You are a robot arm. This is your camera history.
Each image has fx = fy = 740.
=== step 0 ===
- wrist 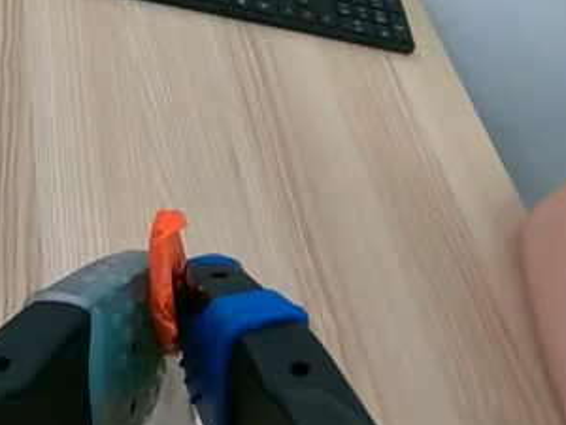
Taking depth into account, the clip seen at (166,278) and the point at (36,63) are 16.6 in apart.
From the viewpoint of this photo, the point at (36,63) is 19.8 in away.
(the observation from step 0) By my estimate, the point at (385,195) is 22.0 in from the camera.
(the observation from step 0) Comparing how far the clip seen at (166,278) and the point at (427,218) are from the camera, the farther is the point at (427,218).
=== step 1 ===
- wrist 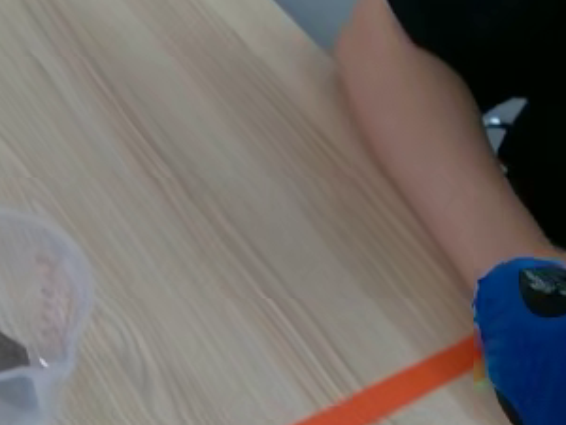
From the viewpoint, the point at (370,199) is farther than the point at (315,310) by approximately 3.5 in.
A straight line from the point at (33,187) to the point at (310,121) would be 9.1 in long.
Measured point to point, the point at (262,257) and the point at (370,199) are 4.4 in apart.
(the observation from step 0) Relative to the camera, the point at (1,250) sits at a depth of 15.9 in.
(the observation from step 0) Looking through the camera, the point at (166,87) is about 21.1 in away.
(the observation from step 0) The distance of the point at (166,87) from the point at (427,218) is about 8.5 in.
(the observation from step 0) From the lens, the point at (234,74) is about 22.7 in away.
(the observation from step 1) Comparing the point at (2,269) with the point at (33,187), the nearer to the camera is the point at (2,269).
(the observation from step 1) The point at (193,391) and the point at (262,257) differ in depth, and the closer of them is the point at (193,391).
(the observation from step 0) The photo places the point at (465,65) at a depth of 31.9 in.
